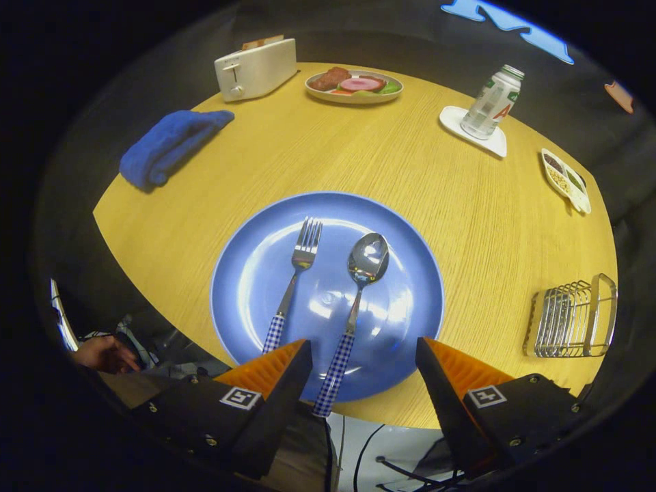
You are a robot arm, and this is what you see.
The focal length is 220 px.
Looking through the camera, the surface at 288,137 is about 30 cm away.
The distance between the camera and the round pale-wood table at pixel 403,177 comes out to 26 cm.
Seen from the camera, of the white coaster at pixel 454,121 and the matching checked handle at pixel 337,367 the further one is the white coaster.
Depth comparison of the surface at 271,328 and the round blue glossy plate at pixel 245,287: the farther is the round blue glossy plate at pixel 245,287.
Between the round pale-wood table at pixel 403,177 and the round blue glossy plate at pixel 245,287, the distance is 23 cm.
